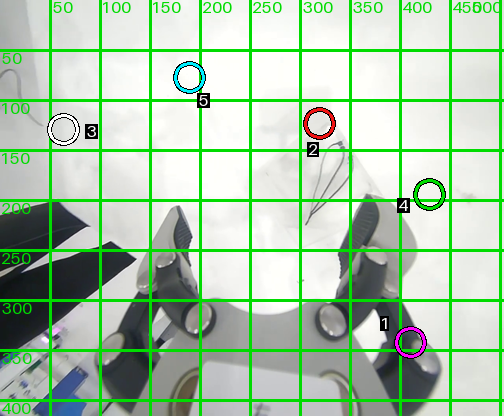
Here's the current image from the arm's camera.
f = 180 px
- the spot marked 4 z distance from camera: 16.9 centimetres
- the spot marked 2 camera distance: 17.2 centimetres
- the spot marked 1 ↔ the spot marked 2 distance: 16.4 centimetres
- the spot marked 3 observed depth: 26.3 centimetres
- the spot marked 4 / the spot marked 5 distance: 27.1 centimetres
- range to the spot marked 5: 18.8 centimetres
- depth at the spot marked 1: 6.3 centimetres
